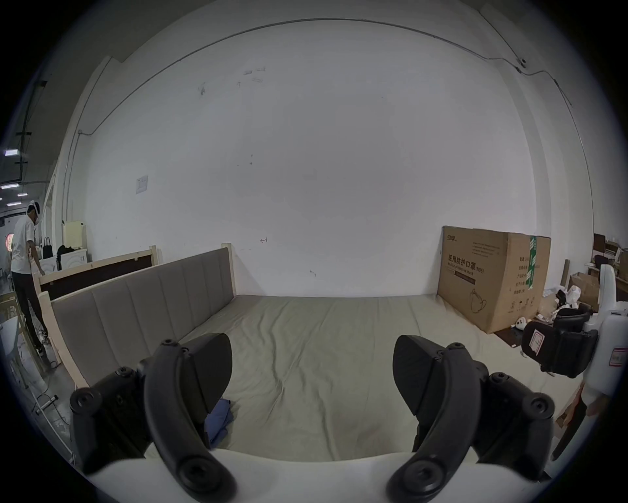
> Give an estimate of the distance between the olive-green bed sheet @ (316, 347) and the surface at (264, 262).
72.6 cm
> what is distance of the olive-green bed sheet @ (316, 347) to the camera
68.9 cm
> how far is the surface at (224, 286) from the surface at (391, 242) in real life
112.8 cm
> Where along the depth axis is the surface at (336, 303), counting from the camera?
112.5 cm
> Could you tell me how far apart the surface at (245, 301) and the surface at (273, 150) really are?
103.5 cm
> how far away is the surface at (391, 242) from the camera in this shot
115.3 cm
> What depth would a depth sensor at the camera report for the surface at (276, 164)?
113.4 cm
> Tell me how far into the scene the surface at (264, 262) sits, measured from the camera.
124.1 cm
